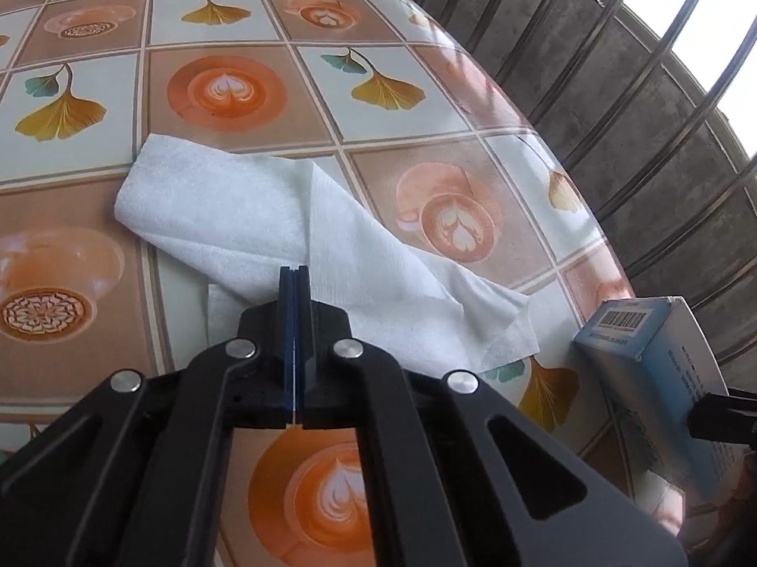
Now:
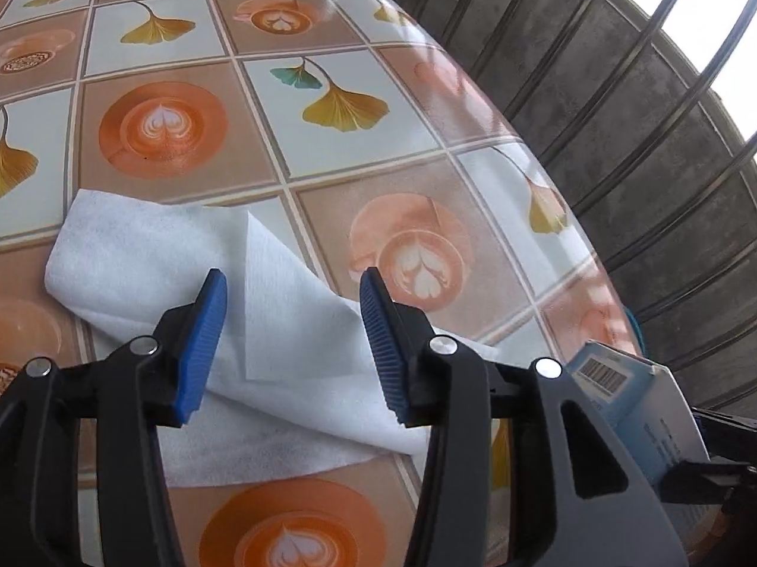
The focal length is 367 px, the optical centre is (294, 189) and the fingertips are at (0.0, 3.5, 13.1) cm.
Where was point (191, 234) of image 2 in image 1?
[260, 176]
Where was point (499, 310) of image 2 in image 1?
[526, 268]
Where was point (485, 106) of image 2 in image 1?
[507, 105]
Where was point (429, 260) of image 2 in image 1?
[465, 220]
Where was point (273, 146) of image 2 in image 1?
[327, 115]
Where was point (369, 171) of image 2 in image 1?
[411, 142]
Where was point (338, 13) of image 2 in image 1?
[377, 14]
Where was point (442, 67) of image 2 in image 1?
[470, 68]
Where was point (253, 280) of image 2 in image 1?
[317, 218]
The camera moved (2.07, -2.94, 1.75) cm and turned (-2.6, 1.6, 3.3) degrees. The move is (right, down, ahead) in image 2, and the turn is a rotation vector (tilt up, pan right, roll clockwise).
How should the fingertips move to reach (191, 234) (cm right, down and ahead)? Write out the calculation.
In image 1: (260, 176)
Lens distortion: small
With the camera's turn undone = (260, 176) rotated by (2.6, -1.6, -3.3) degrees = (248, 162)
Disparity in y = 162 − 234 = -72 px
Pixels from centre = 162 − 189 = -27 px
Depth = (focal length × move down − pixels from centre × move ahead) ÷ disparity = (367 × (-2.94) − (-27) × 1.75) ÷ (-72) = (-1078.98 − (-47.25)) ÷ (-72) = -1031.73 ÷ (-72) = 14.3 cm
Right of the camera ≈ -4.2 cm
Down from the camera ≈ 1.8 cm
Offset = (right, down, depth) − fingertips = (-4.2, 1.8, 14.3) − (0.0, 3.5, 13.1) = (-4.2, -1.7, 1.2) cm
Between the fingers? no
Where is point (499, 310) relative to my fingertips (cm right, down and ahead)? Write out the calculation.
In image 1: (526, 268)
Lens distortion: too large to triangulate
Depth by eye ≈ 14.3 cm
Right of the camera ≈ 9.4 cm
Down from the camera ≈ 5.6 cm
Offset = (right, down, depth) − fingertips = (9.4, 5.6, 14.3) − (0.0, 3.5, 13.1) = (9.4, 2.1, 1.2) cm
Between the fingers? no
